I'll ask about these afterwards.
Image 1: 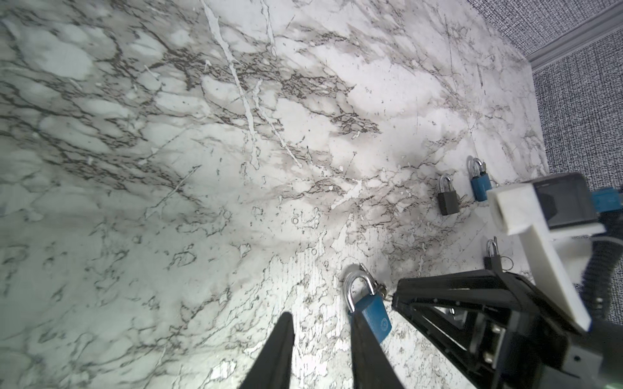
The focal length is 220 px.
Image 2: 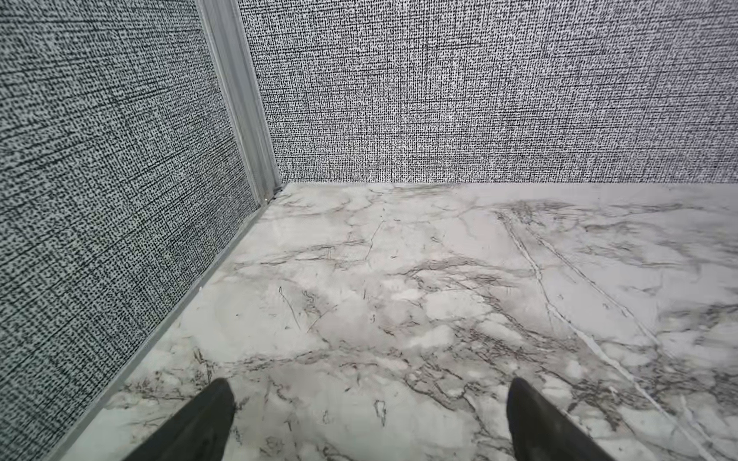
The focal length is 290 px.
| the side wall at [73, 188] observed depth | 26.1 cm |
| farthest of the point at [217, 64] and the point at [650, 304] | the point at [217, 64] |
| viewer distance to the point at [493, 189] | 43.9 cm |
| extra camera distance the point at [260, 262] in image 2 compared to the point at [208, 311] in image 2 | 5.7 cm |
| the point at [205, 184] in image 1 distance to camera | 15.8 cm |
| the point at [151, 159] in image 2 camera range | 33.5 cm |
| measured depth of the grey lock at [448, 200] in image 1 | 28.6 cm |
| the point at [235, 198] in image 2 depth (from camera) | 48.7 cm |
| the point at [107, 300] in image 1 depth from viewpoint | 12.5 cm |
